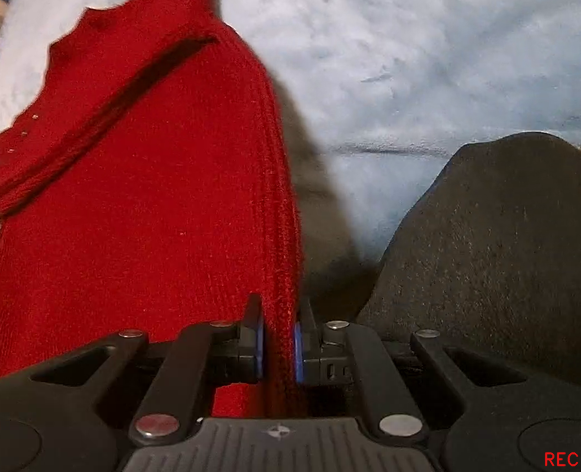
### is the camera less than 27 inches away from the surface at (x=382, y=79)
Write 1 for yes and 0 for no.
1

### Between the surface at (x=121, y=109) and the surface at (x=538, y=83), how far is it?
14.3 inches

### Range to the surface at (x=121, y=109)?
14.6 inches

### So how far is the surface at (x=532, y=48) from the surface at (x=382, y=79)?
4.5 inches

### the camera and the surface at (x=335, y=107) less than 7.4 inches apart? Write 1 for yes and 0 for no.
0

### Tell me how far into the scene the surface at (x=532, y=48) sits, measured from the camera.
9.0 inches

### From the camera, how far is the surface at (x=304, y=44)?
12.7 inches

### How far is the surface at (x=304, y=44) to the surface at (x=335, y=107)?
2.9 inches

